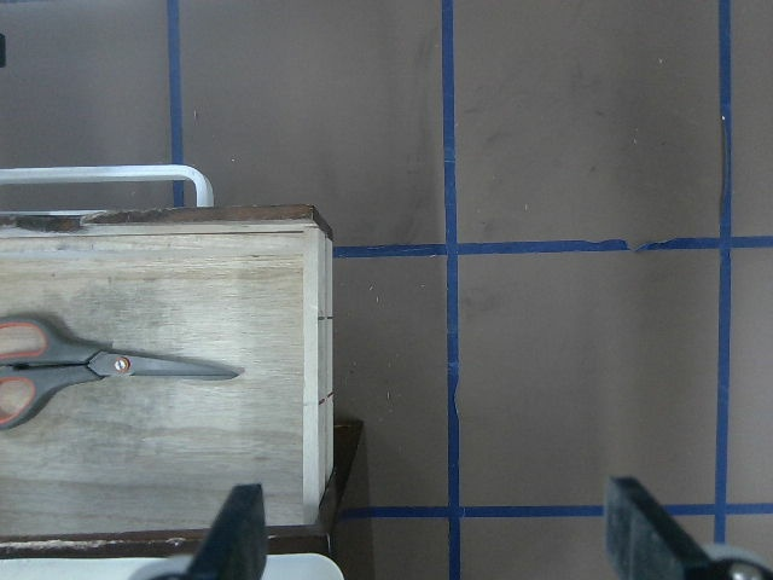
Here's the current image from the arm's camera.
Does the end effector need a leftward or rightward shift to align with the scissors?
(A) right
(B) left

B

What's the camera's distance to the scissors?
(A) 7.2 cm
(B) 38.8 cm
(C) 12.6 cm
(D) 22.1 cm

B

